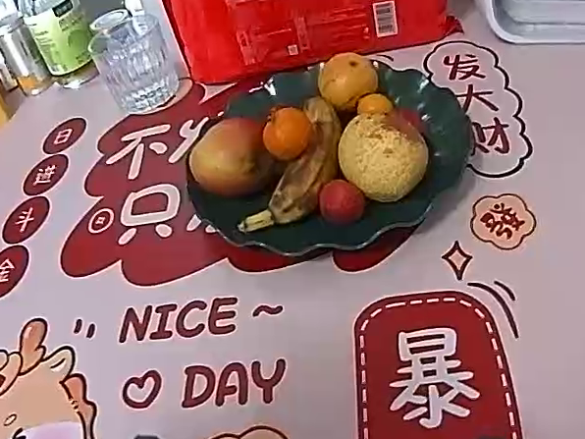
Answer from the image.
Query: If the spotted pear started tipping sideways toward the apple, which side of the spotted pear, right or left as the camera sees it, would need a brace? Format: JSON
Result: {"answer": "left"}
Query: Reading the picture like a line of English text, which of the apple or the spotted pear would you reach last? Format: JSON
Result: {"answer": "the spotted pear"}
